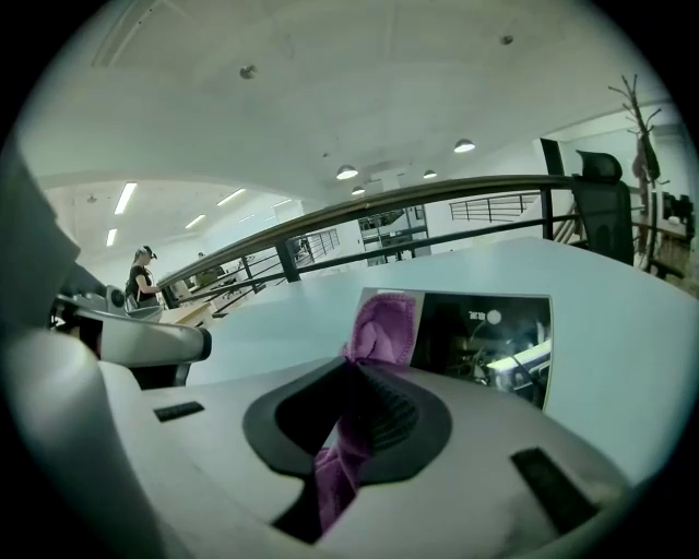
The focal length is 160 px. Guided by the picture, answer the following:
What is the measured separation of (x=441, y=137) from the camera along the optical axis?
3668 millimetres

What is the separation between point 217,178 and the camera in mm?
1832

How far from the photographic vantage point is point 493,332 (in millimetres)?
84

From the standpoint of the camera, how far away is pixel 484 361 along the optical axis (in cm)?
8.0

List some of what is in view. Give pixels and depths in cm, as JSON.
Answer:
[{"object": "cloth", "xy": [383, 324], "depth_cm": 12.0}]

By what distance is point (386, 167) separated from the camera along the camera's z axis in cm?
531.5

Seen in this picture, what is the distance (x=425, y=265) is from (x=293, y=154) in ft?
14.753

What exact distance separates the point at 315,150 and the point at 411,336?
15.908ft

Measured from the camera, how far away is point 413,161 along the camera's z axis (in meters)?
5.066

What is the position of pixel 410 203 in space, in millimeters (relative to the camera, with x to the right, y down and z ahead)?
(242, -297, 619)

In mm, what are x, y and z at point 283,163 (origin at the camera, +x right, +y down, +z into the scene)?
(-1555, -2613, 3212)

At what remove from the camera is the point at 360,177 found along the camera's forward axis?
5.591m

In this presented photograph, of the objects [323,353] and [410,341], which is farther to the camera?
[323,353]

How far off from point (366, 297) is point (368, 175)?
6.635 meters

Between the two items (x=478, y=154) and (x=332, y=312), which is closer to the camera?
(x=332, y=312)

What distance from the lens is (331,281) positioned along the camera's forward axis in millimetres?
581

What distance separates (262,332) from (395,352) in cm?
32.8

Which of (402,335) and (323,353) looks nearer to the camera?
(402,335)
